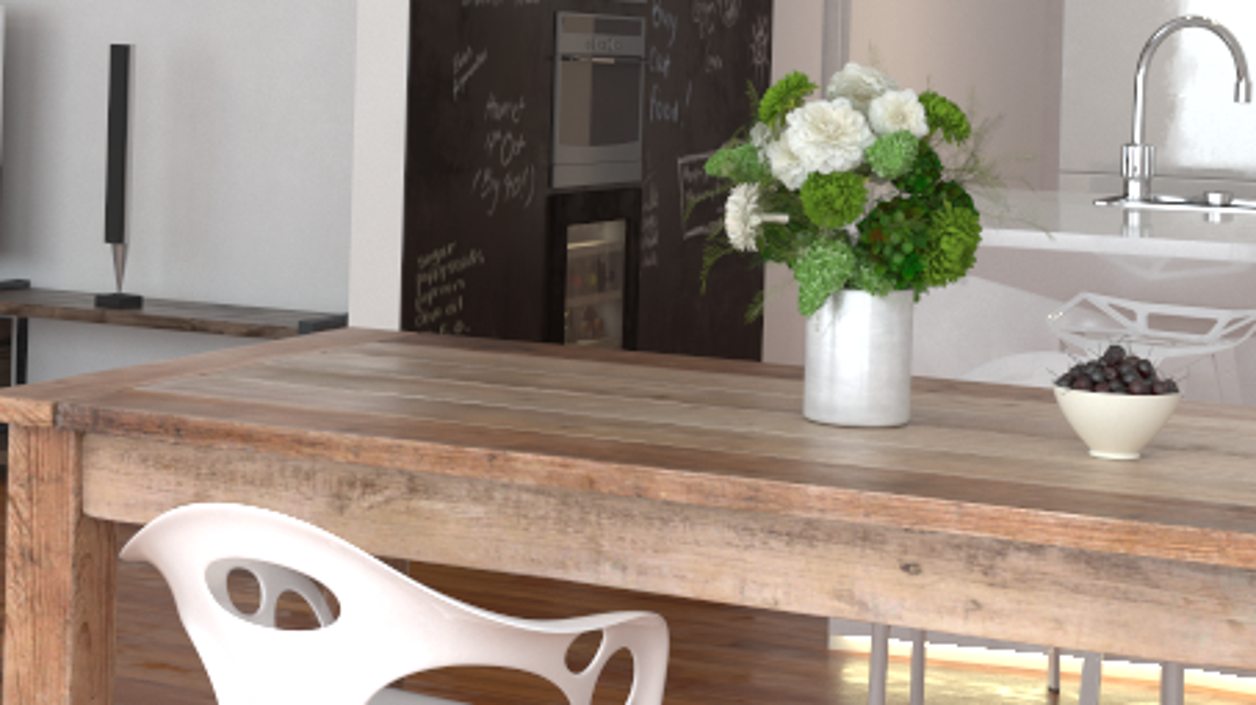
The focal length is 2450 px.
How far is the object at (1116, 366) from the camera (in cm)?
282.8
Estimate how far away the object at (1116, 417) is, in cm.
282.8
